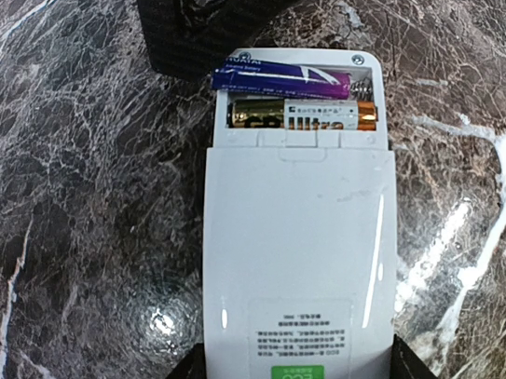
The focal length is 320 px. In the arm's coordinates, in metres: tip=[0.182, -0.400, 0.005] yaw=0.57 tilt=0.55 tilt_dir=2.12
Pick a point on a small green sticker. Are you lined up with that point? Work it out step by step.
Small green sticker: at (284, 375)
Going straight down, the gripper lands at: (297, 357)
Offset right in the picture ≈ -0.004 m
Offset up in the picture ≈ 0.000 m
Picture right, in the arm's axes = (cos(yaw), sin(yaw)) = (cos(0.57), sin(0.57)) = (0.842, 0.540)
Picture up, in the arm's axes = (-sin(yaw), cos(yaw)) = (-0.540, 0.842)
Move = offset right · picture right + offset up · picture up = -0.004 · (0.842, 0.540) + 0.000 · (-0.540, 0.842) = (-0.003, -0.002) m
Goal = tip + move = (0.182, -0.400) + (-0.003, -0.002) = (0.179, -0.402) m
Length of the move = √((-0.003)² + (-0.002)²) = 0.004 m
Lined up (within 0.02 m)? 0.004 < 0.02, so yes
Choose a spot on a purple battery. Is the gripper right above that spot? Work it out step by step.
Purple battery: at (240, 74)
Going straight down, the gripper lands at: (297, 357)
Offset right in the picture ≈ -0.015 m
Offset up in the picture ≈ 0.086 m
Picture right, in the arm's axes = (cos(yaw), sin(yaw)) = (cos(0.57), sin(0.57)) = (0.842, 0.540)
Picture up, in the arm's axes = (-sin(yaw), cos(yaw)) = (-0.540, 0.842)
Move = offset right · picture right + offset up · picture up = -0.015 · (0.842, 0.540) + 0.086 · (-0.540, 0.842) = (-0.059, 0.064) m
Goal = tip + move = (0.182, -0.400) + (-0.059, 0.064) = (0.123, -0.336) m
Length of the move = √((-0.059)² + 0.064²) = 0.087 m
Lined up (within 0.02 m)? 0.087 ≥ 0.02, so no
